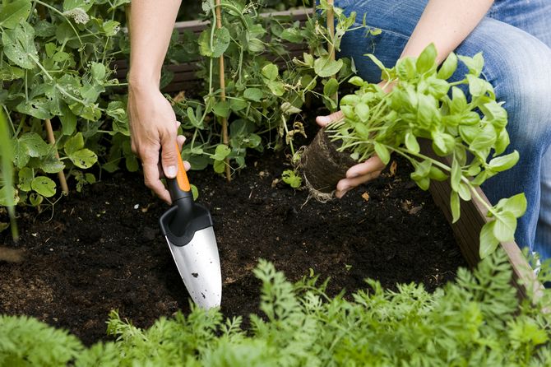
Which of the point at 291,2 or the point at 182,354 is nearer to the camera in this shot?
the point at 182,354

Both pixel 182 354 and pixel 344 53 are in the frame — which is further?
pixel 344 53

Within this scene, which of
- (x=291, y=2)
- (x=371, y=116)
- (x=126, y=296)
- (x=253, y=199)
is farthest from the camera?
(x=291, y=2)

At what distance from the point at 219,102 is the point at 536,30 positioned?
0.87 metres

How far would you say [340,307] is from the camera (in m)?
0.91

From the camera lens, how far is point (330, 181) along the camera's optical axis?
1.52 metres

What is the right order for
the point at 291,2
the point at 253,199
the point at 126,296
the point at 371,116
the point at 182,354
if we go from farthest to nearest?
the point at 291,2, the point at 253,199, the point at 126,296, the point at 371,116, the point at 182,354

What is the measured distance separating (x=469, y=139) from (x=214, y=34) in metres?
0.79

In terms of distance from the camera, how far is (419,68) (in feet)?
3.76

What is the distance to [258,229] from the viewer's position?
1.73m

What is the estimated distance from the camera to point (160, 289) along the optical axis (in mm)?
1557

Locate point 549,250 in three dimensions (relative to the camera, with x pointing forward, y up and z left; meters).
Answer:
(1.76, -0.18, -0.76)

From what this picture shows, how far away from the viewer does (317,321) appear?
91 centimetres

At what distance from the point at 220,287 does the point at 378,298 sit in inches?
24.5

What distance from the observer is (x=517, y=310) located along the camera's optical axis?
3.79 feet

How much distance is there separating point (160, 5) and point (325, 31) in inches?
21.0

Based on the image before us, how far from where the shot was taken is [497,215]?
3.85 feet

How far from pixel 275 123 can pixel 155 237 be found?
50cm

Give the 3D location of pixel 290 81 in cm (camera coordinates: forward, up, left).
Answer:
(183, 29, -4)

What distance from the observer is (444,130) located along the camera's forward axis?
1.15m

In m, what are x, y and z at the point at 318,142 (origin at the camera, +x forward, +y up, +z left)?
(1.48, 0.09, -0.10)

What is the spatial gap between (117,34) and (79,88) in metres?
0.36
